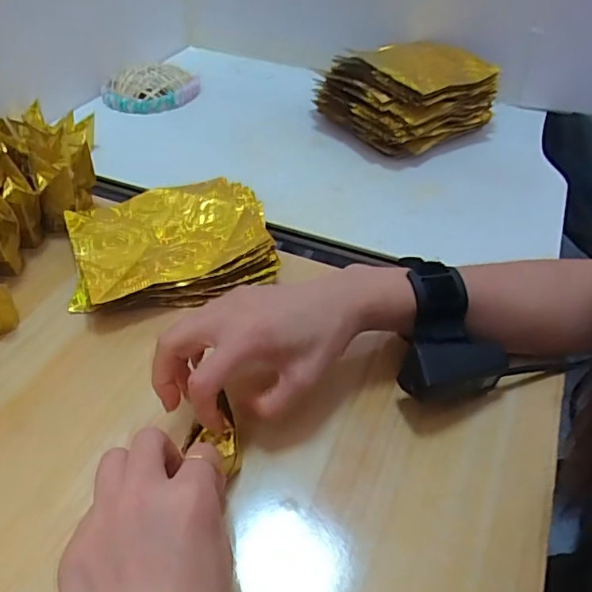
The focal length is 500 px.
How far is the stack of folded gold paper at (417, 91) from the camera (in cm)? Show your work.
Edges: (313, 100), (500, 73)
Real span ≈ 22.9 cm
Span in pixels = sqrt((500 - 313)^2 + (100 - 73)^2) = 189 px
Distance from the camera = focal length * real span / span in pixels = 500 * 22.9 / 189 = 60.6 cm
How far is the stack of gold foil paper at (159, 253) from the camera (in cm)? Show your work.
Edges: (71, 299), (280, 263)
Real span ≈ 18.9 cm
Span in pixels = sqrt((280 - 71)^2 + (299 - 263)^2) = 212 px
Distance from the camera = focal length * real span / span in pixels = 500 * 18.9 / 212 = 44.6 cm
